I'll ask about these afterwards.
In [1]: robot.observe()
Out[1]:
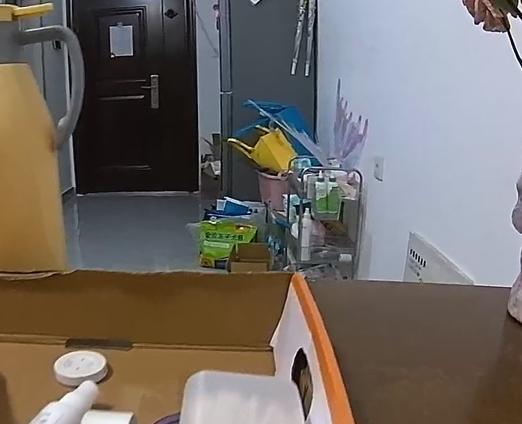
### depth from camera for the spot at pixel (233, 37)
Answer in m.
2.87 m.

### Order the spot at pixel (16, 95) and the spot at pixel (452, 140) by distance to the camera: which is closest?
The spot at pixel (16, 95).

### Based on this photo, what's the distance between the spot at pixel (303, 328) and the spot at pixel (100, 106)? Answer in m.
4.46 m.

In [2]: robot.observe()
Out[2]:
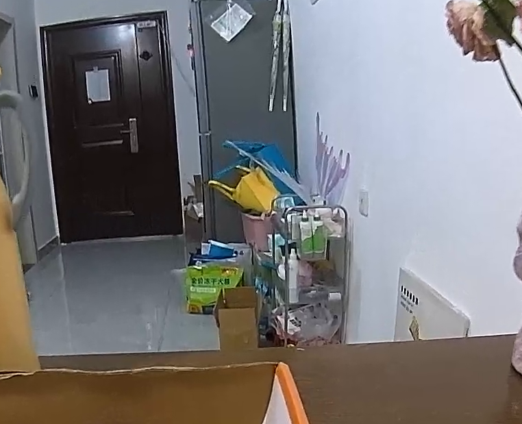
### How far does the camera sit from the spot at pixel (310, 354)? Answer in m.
0.52 m.

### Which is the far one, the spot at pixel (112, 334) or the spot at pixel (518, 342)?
The spot at pixel (112, 334).

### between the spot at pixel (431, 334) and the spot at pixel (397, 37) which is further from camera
The spot at pixel (397, 37).

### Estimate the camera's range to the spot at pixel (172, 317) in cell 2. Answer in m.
2.75 m.

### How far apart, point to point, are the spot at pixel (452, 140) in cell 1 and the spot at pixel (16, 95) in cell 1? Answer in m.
1.09 m.

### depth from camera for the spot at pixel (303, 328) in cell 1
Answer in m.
0.33 m.

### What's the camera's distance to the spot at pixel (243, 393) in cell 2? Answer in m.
0.34 m.

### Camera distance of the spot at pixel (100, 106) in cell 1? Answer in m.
4.42 m.

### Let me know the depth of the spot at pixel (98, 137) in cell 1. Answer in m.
4.47 m.

